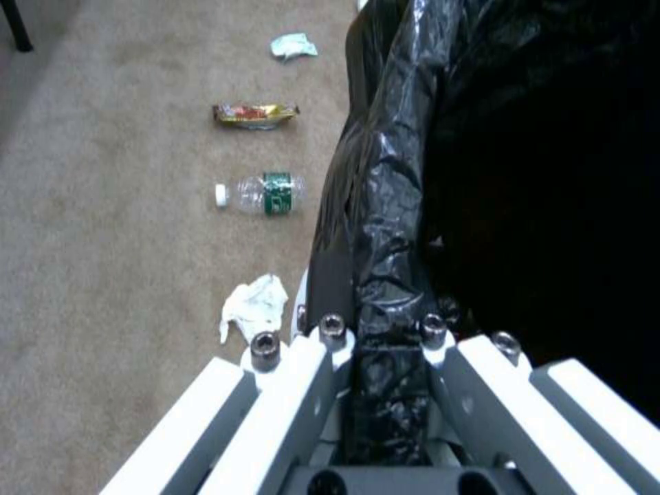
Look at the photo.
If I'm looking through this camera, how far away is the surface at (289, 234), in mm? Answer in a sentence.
The picture puts the surface at (289, 234) at a depth of 674 millimetres.
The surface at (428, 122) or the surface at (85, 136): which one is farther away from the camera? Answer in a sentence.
Of the surface at (428, 122) and the surface at (85, 136), the one sitting further away is the surface at (85, 136).
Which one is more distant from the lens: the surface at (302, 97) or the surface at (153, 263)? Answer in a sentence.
Looking at the surface at (302, 97) and the surface at (153, 263), the one further back is the surface at (302, 97).
